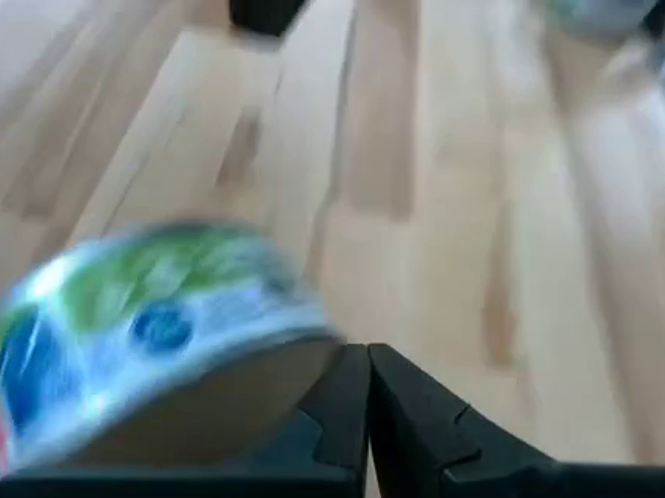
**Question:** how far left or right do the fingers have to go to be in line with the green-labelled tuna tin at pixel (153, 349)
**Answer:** Probably 3.8 cm to the left.

